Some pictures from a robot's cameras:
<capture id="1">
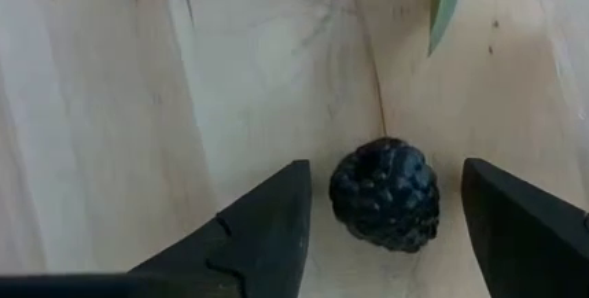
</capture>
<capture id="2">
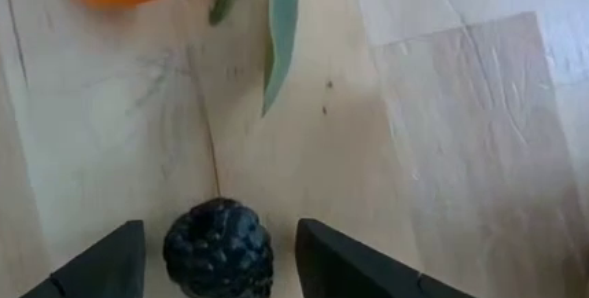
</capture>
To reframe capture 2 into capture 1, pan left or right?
left

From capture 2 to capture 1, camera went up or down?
down

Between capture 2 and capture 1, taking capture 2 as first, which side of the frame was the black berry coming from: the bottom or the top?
the bottom

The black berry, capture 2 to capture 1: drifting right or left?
right

